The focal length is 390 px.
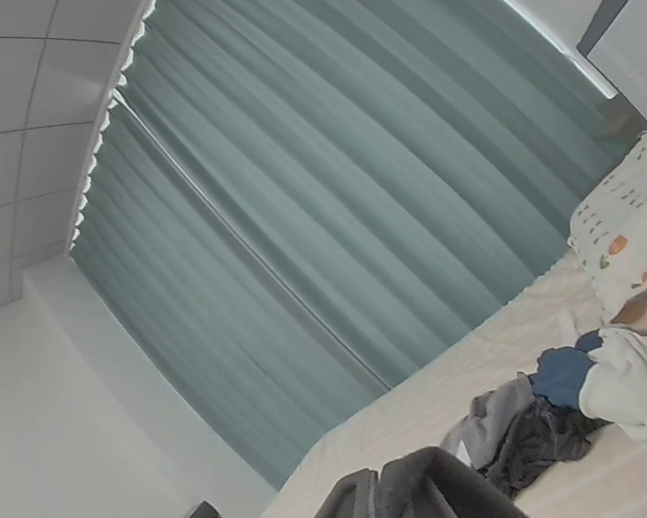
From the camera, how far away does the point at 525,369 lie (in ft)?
2.537

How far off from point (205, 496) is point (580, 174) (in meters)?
3.162

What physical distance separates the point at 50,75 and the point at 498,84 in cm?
241.3

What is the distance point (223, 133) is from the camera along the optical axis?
2.074m

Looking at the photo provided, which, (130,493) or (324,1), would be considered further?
(130,493)

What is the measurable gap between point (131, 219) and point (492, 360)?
8.441ft

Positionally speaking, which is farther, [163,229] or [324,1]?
[163,229]

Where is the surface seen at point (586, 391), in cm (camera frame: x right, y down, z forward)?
(33.1, 16.9, 41.0)

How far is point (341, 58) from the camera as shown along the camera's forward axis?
1649mm

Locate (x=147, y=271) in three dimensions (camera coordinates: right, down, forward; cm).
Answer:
(-129.7, 8.7, 276.6)

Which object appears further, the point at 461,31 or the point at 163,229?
the point at 163,229

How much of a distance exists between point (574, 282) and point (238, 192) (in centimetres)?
174.3

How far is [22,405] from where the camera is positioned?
2566 millimetres

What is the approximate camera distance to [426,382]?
1335mm

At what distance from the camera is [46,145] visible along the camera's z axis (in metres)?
2.303

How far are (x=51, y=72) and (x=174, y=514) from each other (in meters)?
3.160

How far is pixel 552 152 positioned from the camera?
1.362 meters

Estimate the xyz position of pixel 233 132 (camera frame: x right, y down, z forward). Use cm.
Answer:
(-49.0, -67.7, 204.1)

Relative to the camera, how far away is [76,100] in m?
2.239

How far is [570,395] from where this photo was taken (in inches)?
17.67

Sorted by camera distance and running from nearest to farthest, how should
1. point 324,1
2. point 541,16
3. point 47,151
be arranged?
1. point 541,16
2. point 324,1
3. point 47,151

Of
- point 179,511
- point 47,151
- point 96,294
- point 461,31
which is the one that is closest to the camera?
point 461,31

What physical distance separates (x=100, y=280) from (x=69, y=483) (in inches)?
64.65
